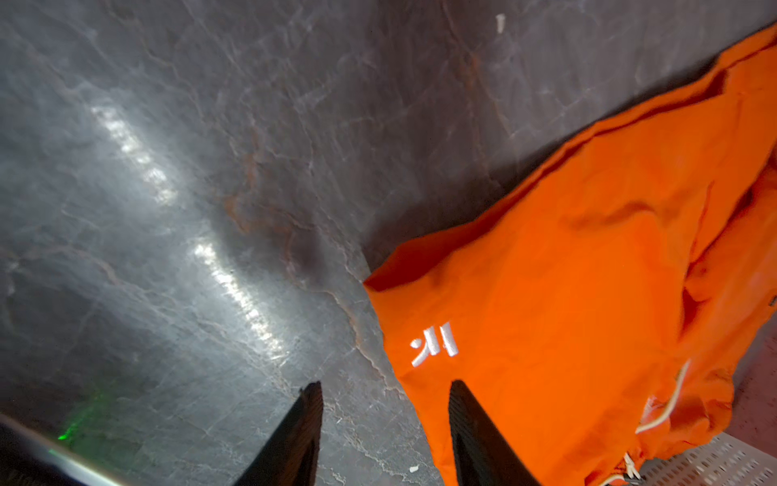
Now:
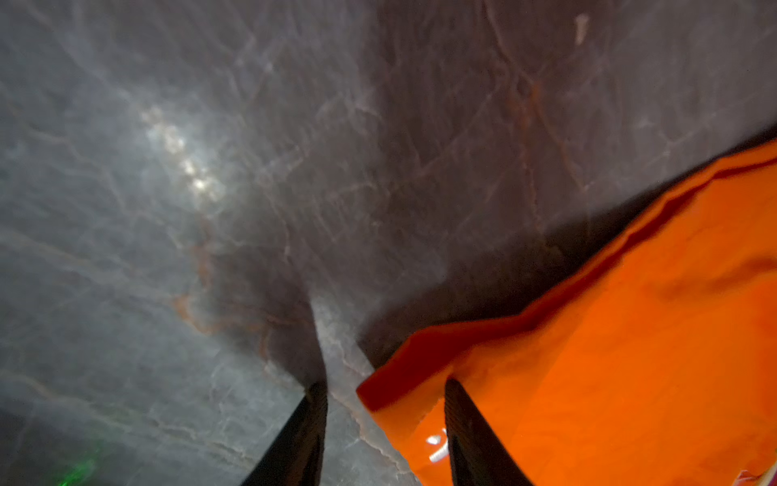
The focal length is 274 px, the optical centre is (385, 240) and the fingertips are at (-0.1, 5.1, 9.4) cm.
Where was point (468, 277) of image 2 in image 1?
[436, 200]
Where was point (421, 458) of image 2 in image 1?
[405, 363]
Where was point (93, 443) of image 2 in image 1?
[141, 333]
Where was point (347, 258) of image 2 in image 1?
[352, 176]
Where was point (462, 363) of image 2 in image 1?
[434, 274]
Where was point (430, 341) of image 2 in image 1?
[411, 251]
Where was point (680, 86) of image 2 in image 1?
[565, 67]
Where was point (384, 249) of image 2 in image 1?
[378, 170]
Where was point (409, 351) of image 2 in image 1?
[396, 258]
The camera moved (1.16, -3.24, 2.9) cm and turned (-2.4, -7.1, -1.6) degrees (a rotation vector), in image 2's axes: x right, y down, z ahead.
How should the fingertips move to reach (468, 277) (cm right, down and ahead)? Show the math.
Match in image 1: (436, 200)
Lens distortion: small
Without the rotation = (436, 200) rotated by (2.4, 7.1, 1.6) degrees = (474, 189)
Shift in y = 189 - 277 = -88 px
Pixels from centre = 189 - 240 = -51 px
Depth = (focal length * move down - pixels from centre * move ahead) / shift = (274 * (-3.24) - (-51) * 2.9) / (-88) = (-887.76 - (-147.9)) / (-88) = -739.86 / (-88) = 8.4 cm
Right of the camera = (x - centre x) * depth / focal length = (468 - 385) * 8.4 / 274 = 2.5 cm
Down from the camera = (y - centre y) * depth / focal length = (277 - 240) * 8.4 / 274 = 1.1 cm
From the fingertips = (right, down, depth) - fingertips = (2.5, 1.1, 8.4) - (-0.1, 5.1, 9.4) = (2.6, -4.0, -1.0) cm
Would closing now pinch that exact spot? no
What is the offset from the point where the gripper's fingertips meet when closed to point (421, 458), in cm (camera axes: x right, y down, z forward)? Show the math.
Match in image 1: (405, 363)
Lens distortion: small
Without the rotation = (405, 363) rotated by (2.4, 7.1, 1.6) degrees = (436, 352)
Shift in y = 352 - 458 = -106 px
Pixels from centre = 352 - 240 = 112 px
Depth = (focal length * move down - pixels from centre * move ahead) / shift = (274 * (-3.24) - 112 * 2.9) / (-106) = (-887.76 - 324.8) / (-106) = -1212.56 / (-106) = 11.4 cm
Right of the camera: about 1.5 cm
Down from the camera: about 8.5 cm
From the fingertips = (right, down, depth) - fingertips = (1.5, 8.5, 11.4) - (-0.1, 5.1, 9.4) = (1.6, 3.4, 2.0) cm
Would closing now pinch that exact spot? no
